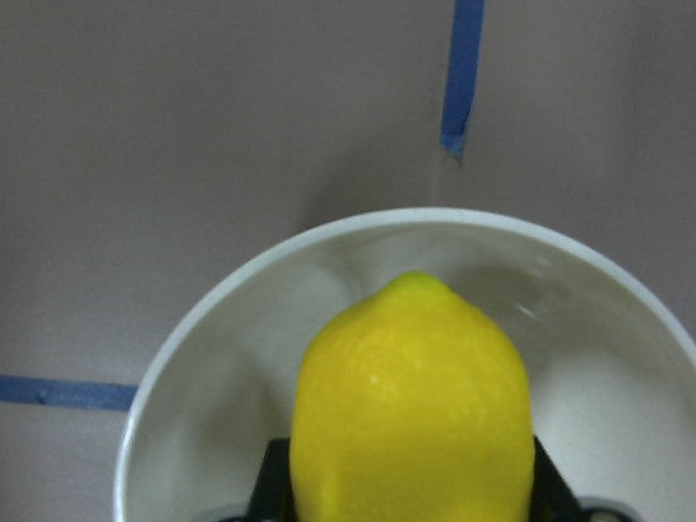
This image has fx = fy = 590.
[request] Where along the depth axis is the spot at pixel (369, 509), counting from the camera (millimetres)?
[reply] 124
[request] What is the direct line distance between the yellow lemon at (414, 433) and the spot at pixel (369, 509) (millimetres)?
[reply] 19
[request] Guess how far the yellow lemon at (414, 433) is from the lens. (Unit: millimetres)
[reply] 124
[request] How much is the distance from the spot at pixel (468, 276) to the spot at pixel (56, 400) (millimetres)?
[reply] 153
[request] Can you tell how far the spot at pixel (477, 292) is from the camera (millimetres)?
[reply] 202
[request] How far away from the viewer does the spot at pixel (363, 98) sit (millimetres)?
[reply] 198
